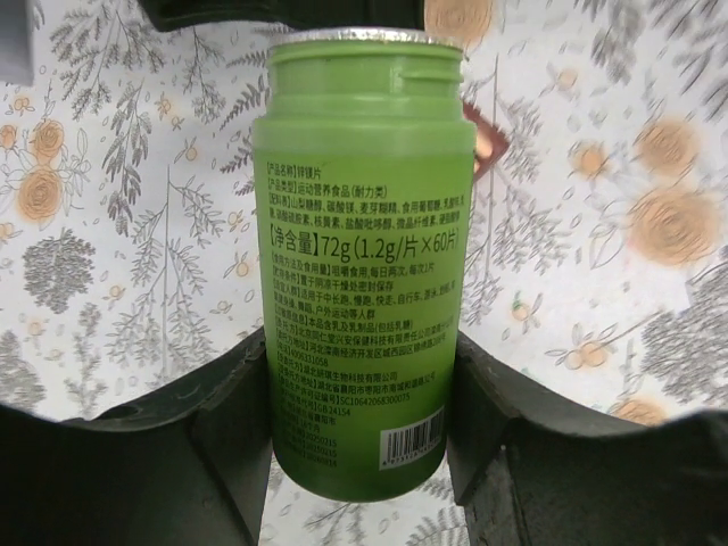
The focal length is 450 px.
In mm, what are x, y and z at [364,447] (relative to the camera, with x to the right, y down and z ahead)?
(0, 38, 100)

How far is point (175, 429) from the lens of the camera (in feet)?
0.210

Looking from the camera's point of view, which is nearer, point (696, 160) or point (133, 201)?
point (696, 160)

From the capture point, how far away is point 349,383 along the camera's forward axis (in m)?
0.094

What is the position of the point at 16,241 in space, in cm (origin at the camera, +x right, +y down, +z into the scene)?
(-25.9, -2.6, 32.5)

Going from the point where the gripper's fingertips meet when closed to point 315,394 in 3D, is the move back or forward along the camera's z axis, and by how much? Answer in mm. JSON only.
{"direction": "back", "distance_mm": 52}

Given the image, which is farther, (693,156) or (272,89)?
(693,156)

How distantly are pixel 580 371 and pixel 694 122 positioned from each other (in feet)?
0.471

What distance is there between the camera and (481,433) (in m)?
0.092

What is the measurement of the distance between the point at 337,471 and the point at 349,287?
0.149ft

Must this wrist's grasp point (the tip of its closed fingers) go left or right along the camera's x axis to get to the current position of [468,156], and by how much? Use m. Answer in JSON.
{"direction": "right", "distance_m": 0.023}

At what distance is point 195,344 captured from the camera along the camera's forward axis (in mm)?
285

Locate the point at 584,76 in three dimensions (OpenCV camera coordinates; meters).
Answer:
(0.121, -0.111, 0.244)

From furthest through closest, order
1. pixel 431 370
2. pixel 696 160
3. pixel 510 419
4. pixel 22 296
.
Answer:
pixel 22 296 → pixel 696 160 → pixel 431 370 → pixel 510 419

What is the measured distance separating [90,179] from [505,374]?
32.7cm

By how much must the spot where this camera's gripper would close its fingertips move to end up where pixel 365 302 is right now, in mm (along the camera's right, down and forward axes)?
(2, -14, -61)

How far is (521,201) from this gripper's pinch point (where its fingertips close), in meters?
0.145

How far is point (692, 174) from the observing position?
228 mm

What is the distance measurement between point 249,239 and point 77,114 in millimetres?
172

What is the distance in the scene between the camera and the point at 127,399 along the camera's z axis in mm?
294

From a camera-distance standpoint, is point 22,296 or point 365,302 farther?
point 22,296

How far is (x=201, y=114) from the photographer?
0.976 ft

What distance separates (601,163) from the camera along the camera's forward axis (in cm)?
23.9

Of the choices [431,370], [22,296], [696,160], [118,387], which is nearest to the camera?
[431,370]

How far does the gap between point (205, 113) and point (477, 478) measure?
28.6 centimetres

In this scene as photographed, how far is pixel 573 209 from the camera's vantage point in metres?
0.240

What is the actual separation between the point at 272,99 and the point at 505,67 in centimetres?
21.2
